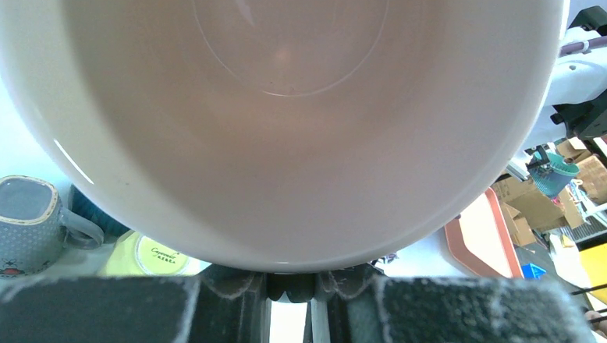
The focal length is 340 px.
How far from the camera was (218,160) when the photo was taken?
115 mm

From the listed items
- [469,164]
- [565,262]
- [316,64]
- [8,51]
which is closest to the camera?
[8,51]

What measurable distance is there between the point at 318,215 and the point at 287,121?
4.8 centimetres

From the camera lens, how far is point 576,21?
1.152ft

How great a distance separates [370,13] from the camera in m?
0.131

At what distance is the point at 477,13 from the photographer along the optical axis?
3.83 inches

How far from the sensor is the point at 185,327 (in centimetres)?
3.1

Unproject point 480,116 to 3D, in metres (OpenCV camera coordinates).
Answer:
(0.051, -0.016, 0.097)

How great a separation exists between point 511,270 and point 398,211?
0.896 m

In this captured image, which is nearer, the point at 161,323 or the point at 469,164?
the point at 161,323

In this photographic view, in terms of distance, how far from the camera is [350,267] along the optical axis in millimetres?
88

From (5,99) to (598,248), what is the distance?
4.305m

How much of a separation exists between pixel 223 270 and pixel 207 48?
91 mm

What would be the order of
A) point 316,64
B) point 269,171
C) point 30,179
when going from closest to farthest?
point 269,171
point 316,64
point 30,179

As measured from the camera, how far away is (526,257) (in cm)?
249.7

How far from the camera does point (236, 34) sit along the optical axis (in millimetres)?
136

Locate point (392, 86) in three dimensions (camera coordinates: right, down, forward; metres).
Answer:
(0.033, -0.031, 0.125)

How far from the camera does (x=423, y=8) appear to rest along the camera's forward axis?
0.115 metres

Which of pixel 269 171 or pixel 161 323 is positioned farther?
pixel 269 171

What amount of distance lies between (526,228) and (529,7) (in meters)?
2.554

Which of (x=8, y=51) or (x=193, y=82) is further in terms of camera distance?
(x=193, y=82)

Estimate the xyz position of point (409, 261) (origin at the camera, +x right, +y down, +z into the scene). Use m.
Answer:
(0.204, 0.173, 0.645)

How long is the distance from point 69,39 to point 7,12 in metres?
0.015
